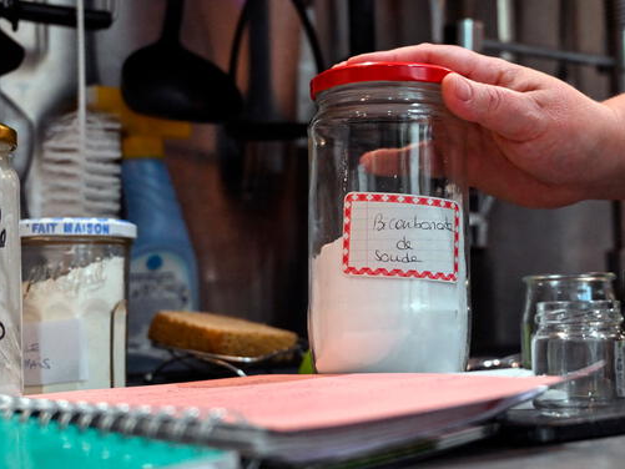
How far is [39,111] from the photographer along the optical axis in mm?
1080

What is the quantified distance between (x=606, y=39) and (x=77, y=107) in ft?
3.10

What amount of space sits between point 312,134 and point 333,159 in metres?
0.03

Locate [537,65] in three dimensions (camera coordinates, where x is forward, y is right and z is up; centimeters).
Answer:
(149, 38, 28)

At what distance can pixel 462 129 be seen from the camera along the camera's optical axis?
0.69 metres

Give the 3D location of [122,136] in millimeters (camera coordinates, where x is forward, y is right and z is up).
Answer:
(1130, -243, 125)

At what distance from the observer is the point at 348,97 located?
64 centimetres

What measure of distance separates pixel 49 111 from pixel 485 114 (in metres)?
0.63

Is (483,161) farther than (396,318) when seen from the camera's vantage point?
Yes

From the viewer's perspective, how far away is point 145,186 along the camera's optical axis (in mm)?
1121

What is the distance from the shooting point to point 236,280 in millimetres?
1211

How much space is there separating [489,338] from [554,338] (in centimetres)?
82

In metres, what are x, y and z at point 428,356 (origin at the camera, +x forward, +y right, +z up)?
(0.60, 0.08, -0.08)

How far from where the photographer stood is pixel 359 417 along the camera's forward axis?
0.35m

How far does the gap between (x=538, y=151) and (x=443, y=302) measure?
0.21 m

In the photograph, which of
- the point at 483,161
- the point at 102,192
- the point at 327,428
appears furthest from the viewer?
the point at 102,192

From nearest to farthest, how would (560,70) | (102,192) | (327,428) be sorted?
(327,428), (102,192), (560,70)

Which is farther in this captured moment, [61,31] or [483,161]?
[61,31]

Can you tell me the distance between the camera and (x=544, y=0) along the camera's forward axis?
1523mm

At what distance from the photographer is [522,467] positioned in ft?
1.32

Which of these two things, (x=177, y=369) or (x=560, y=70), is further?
(x=560, y=70)

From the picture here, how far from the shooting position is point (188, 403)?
451mm

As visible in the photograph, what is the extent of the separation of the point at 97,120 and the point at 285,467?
0.80 metres
